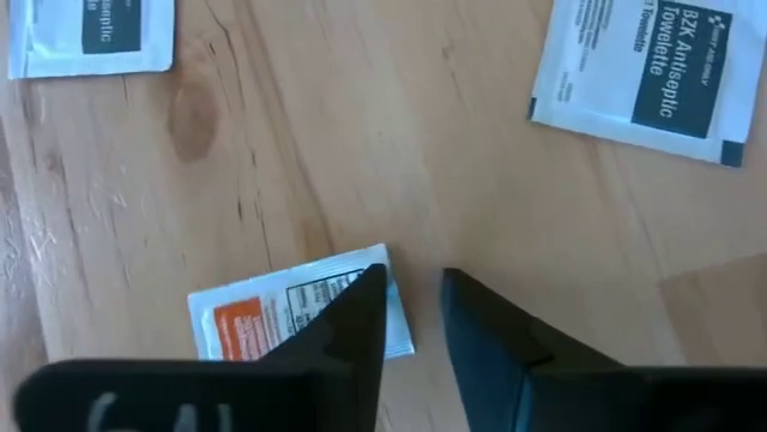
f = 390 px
**After rotating this photo by 180 degrees, is the orange label located at <241, 324> to the left or right of the white packet located at <648, 79>?**
right

**Starting at the orange label located at <241, 324> in the picture, which horizontal direction leads away from the white packet located at <648, 79>, left or right?**
left

